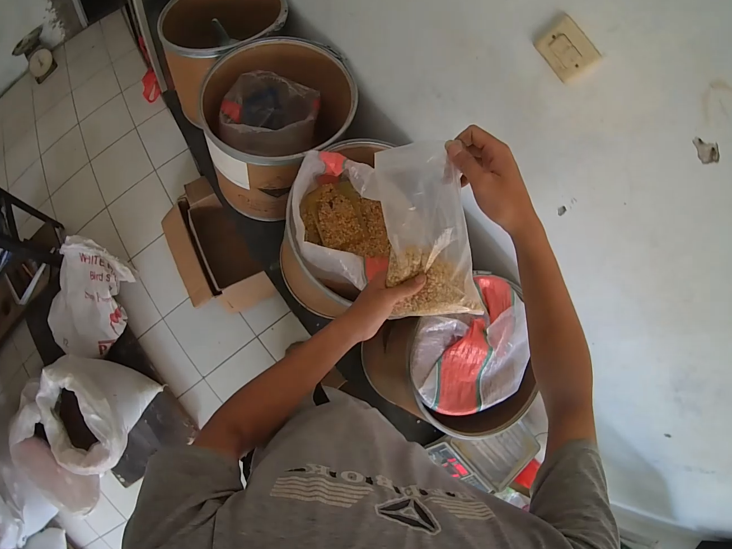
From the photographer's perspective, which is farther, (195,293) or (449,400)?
(195,293)

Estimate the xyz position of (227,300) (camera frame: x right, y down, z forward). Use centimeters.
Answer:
(-54.0, 10.3, 126.9)

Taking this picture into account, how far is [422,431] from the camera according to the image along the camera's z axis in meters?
1.05

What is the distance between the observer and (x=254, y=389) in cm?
40.6

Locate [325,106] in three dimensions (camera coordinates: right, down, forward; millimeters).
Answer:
(-127, -492, 926)

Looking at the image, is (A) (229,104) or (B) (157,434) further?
(B) (157,434)

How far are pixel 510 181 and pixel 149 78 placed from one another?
1726 millimetres

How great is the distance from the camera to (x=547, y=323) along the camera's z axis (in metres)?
0.34

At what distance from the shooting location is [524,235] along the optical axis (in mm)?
322

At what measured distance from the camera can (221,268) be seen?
1.16 m

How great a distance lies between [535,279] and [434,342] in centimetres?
36.0

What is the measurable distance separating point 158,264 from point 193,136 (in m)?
0.55

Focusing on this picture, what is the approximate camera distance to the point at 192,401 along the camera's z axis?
4.107 feet

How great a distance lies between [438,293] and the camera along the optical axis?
45.3 centimetres

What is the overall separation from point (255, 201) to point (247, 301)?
569 mm

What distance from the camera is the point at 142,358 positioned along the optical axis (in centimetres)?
112.8

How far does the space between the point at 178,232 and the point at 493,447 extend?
139.8 centimetres

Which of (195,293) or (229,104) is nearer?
(229,104)

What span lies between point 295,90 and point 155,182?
912 mm

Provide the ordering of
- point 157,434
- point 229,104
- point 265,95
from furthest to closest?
point 157,434 → point 265,95 → point 229,104

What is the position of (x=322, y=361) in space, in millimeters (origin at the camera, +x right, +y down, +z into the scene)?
(-59, 116, 446)

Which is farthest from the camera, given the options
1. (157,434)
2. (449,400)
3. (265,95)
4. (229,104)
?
(157,434)

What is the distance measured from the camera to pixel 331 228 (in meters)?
0.82
